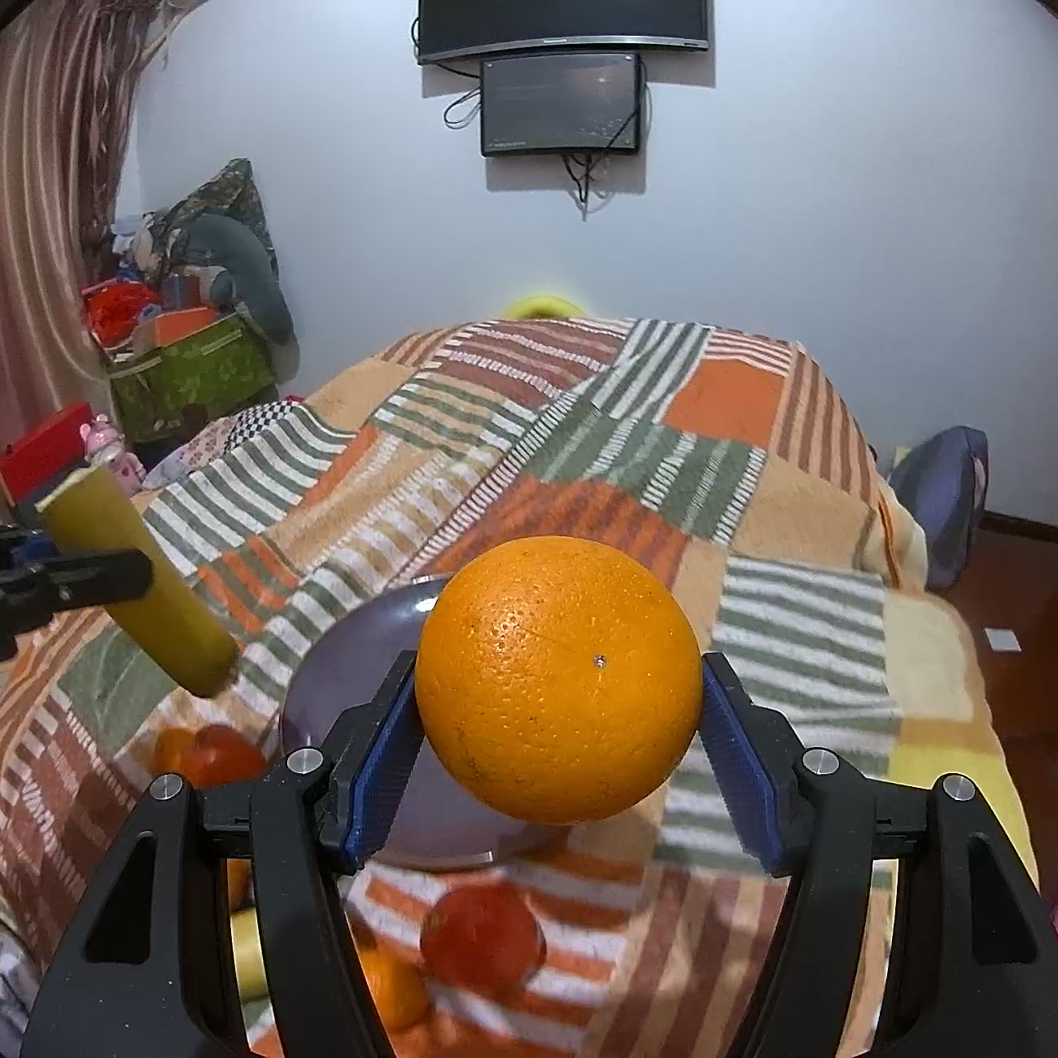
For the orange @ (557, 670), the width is 58 mm.
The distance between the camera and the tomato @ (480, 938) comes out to 137 mm.
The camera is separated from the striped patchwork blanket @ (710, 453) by 441 mm.
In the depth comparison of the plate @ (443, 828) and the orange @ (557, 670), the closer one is the orange.
